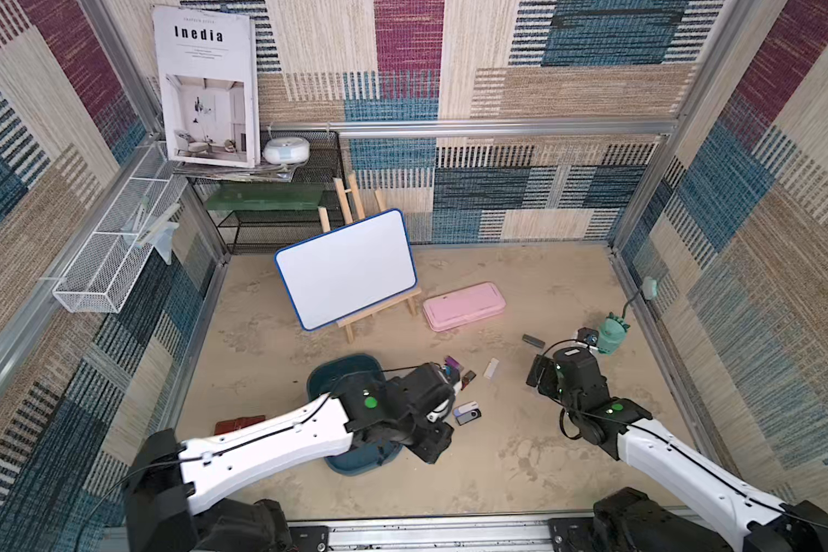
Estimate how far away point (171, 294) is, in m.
1.02
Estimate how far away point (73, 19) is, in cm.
72.5
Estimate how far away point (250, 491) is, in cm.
82.4
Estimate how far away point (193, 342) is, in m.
1.09
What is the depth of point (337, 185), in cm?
86.6
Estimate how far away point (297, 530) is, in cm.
76.6
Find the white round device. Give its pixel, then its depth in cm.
(283, 149), 88.8 cm
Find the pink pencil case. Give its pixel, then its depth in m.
(467, 304), 1.070 m
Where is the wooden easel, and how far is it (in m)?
(347, 189), 0.872 m
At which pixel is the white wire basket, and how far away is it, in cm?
(100, 277), 71.5 cm
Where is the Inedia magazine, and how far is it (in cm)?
(210, 59), 77.2 cm
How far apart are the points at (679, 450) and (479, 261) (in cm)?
74.3
